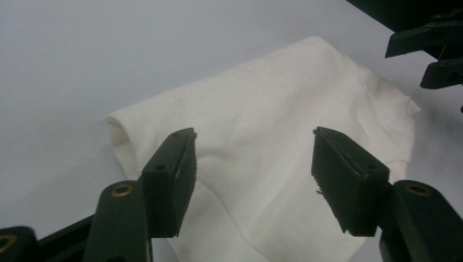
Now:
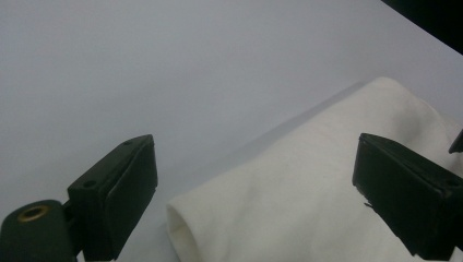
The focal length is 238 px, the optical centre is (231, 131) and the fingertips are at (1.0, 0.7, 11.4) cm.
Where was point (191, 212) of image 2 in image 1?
[128, 122]
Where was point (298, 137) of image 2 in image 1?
[229, 73]
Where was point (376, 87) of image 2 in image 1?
[306, 43]
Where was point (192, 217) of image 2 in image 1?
[129, 126]
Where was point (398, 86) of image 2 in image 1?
[325, 44]
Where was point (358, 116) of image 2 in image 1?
[285, 62]
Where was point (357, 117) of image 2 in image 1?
[284, 62]
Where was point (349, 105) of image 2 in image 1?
[279, 54]
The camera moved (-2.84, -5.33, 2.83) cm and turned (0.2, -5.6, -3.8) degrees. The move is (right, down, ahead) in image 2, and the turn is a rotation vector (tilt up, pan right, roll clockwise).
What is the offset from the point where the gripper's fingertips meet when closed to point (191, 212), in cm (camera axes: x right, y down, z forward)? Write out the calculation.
Same point in image 1: (128, 122)
Lens distortion: small
With the camera's turn undone = (128, 122) rotated by (-0.2, 5.6, 3.8) degrees = (155, 117)
Shift in y = 117 − 212 = -95 px
Pixels from centre = 117 − 131 = -14 px
Depth = (focal length × move down − pixels from centre × move ahead) / shift = (238 × (-5.33) − (-14) × 2.83) / (-95) = (-1268.54 − (-39.62)) / (-95) = -1228.92 / (-95) = 12.9 cm
Right of the camera = (x − centre x) × depth / focal length = (191 − 231) × 12.9 / 238 = -2.2 cm
Down from the camera = (y − centre y) × depth / focal length = (212 − 131) × 12.9 / 238 = 4.4 cm
Offset = (right, down, depth) − fingertips = (-2.2, 4.4, 12.9) − (1.0, 0.7, 11.4) = (-3.2, 3.7, 1.5) cm
Is that point where the fingertips would close? no
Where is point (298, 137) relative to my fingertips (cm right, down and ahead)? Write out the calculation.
Same point in image 1: (229, 73)
Lens distortion: small
With the camera's turn undone = (229, 73) rotated by (-0.2, 5.6, 3.8) degrees = (256, 74)
Shift in y = 74 − 137 = -63 px
Pixels from centre = 74 − 131 = -57 px
Depth = (focal length × move down − pixels from centre × move ahead) / shift = (238 × (-5.33) − (-57) × 2.83) / (-63) = (-1268.54 − (-161.31)) / (-63) = -1107.23 / (-63) = 17.6 cm
Right of the camera = (x − centre x) × depth / focal length = (298 − 231) × 17.6 / 238 = 5.0 cm
Down from the camera = (y − centre y) × depth / focal length = (137 − 131) × 17.6 / 238 = 0.4 cm
Offset = (right, down, depth) − fingertips = (5.0, 0.4, 17.6) − (1.0, 0.7, 11.4) = (4.0, -0.3, 6.2) cm
Is that point where the fingertips would close? no
